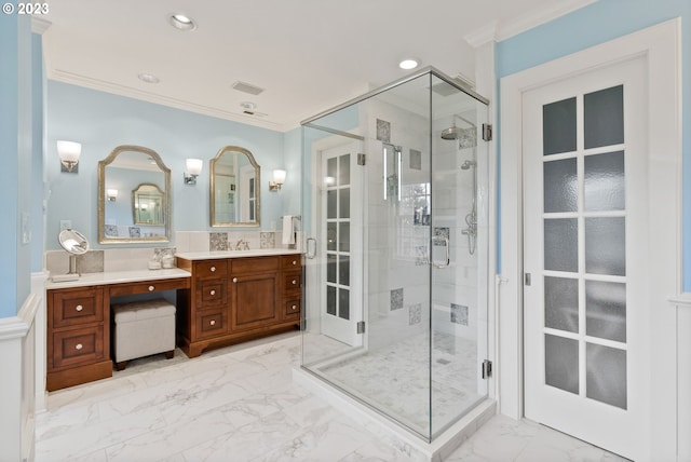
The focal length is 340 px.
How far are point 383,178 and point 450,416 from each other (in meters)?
1.80

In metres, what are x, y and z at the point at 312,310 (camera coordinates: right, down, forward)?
(-0.30, 0.73, 3.12)

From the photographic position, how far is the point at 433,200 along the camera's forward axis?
2260mm

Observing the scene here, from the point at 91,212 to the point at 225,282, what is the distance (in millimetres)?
1346

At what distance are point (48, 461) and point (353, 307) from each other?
83.4 inches

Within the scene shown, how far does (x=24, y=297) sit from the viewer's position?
1496mm

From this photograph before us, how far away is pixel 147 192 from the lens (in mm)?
3408

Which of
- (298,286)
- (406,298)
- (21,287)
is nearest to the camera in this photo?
(21,287)

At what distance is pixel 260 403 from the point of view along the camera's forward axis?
2338 millimetres

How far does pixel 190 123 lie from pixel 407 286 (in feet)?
9.39

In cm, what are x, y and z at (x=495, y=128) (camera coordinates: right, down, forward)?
(97, -66, 221)

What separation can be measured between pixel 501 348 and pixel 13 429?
2394 mm

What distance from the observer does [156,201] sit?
136 inches

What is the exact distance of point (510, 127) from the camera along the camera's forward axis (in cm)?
215

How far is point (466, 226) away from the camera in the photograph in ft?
8.22

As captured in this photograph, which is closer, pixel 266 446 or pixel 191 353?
pixel 266 446

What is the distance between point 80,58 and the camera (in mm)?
2652

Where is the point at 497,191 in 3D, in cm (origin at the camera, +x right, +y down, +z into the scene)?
(99, -26, 221)

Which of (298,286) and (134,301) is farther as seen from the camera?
(298,286)

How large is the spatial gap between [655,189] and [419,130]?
1423 mm

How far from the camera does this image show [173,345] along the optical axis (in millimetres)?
3023

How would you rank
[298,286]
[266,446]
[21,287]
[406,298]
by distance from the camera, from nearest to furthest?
[21,287], [266,446], [406,298], [298,286]
